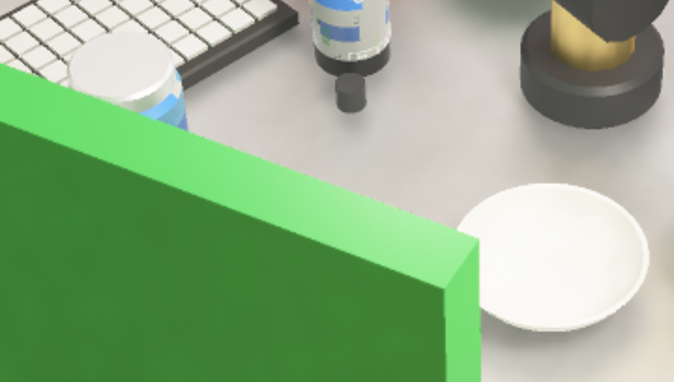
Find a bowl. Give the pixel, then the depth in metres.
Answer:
(556, 255), 1.196 metres

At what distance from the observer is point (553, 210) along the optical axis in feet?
3.954

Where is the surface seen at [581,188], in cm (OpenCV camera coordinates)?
(14.3, -0.2, 120.0)

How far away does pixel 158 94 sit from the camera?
1177mm

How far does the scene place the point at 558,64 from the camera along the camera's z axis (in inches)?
49.89

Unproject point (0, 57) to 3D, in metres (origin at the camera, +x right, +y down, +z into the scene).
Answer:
(-0.212, -0.085, 1.326)

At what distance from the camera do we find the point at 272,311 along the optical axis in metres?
0.574

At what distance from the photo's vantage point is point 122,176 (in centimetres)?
56.8

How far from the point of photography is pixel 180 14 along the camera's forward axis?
4.428ft

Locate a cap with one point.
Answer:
(351, 92)

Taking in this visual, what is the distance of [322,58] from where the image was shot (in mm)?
1320

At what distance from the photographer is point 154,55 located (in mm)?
1191
